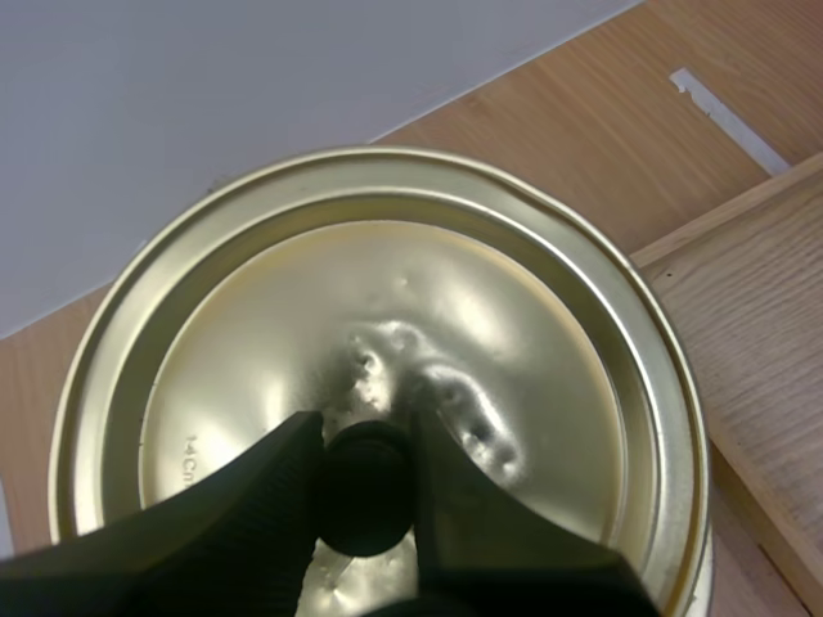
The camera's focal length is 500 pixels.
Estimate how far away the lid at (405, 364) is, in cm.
13.3
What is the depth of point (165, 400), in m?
0.142
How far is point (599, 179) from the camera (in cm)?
28.0
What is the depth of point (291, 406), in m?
0.140
